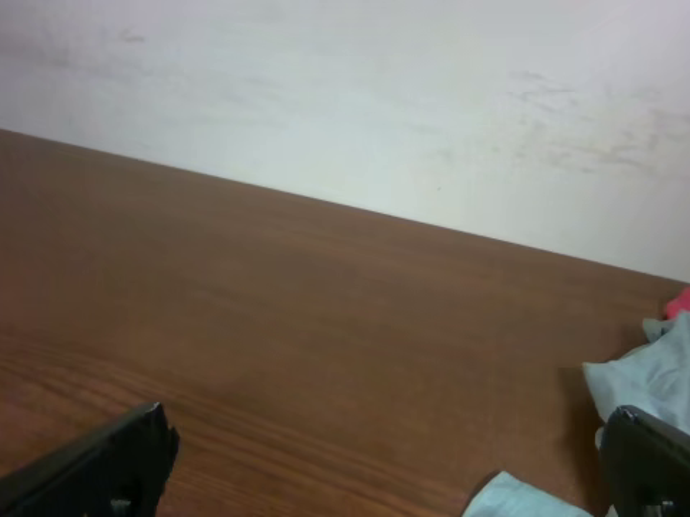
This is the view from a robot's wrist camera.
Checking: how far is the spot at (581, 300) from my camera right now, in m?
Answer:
Around 0.485m
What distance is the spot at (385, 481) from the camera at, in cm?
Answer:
Around 28.0cm
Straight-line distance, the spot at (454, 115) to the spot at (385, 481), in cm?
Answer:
Around 43.7cm
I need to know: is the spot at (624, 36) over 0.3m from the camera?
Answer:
Yep
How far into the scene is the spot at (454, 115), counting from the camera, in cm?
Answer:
Around 56.5cm
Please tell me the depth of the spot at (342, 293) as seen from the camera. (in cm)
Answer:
Around 46.0cm
